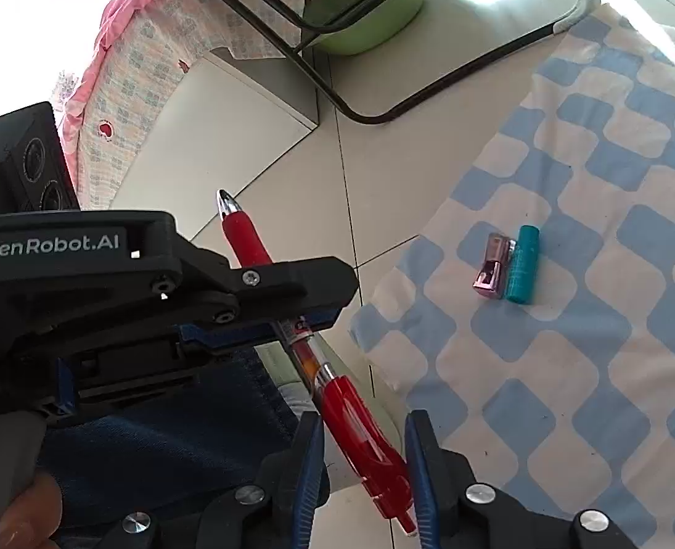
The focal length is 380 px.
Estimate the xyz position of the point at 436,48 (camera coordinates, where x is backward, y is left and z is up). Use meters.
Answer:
(-0.570, -0.162, 0.404)

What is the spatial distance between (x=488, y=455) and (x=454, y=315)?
0.504 feet

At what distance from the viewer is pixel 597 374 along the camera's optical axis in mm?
267

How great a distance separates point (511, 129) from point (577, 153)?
0.097 m

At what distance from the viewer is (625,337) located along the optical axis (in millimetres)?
257

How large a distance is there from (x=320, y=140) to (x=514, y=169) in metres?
0.431

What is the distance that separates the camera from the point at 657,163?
0.276m

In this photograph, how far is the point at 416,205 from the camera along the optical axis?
49.9cm

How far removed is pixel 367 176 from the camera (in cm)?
59.2

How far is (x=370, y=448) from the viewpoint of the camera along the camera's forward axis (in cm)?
12.3

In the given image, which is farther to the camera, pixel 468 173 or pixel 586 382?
pixel 468 173

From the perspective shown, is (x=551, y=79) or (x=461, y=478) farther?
(x=551, y=79)

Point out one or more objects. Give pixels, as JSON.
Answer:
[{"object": "green basin", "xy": [374, 18]}]

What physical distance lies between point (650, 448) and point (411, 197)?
41.7 centimetres

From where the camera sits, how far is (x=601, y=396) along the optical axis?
0.257 m

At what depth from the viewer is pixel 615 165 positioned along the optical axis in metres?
0.314

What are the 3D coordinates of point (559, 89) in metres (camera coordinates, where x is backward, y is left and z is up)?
(-0.372, -0.262, 0.240)

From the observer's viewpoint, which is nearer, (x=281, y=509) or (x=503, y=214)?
(x=281, y=509)
